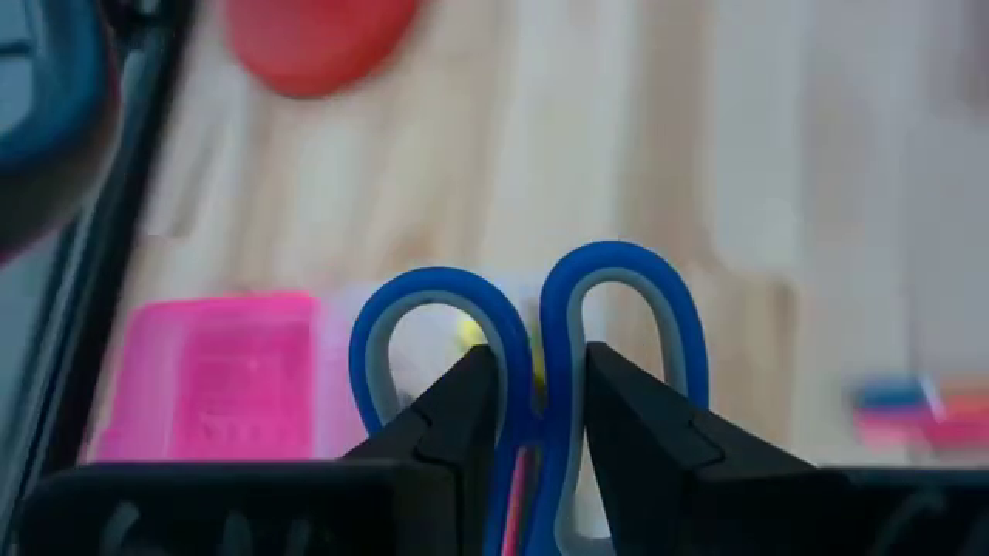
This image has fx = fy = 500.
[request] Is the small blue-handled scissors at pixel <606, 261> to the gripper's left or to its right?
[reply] right
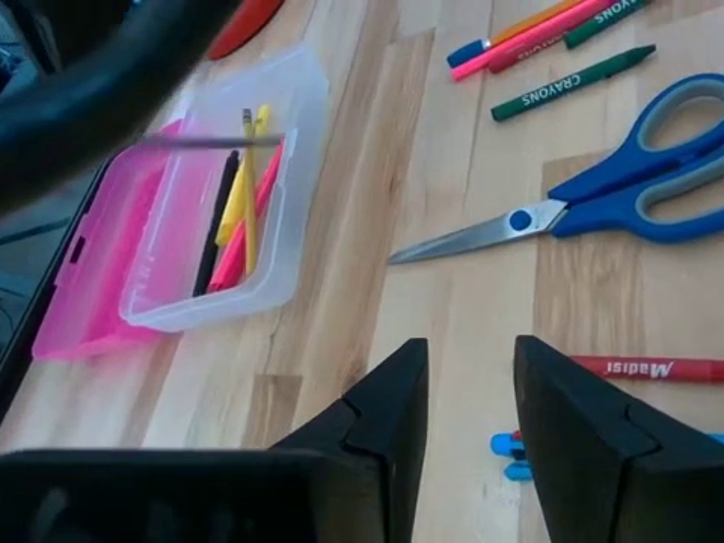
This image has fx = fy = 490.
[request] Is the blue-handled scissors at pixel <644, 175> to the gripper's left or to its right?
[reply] right
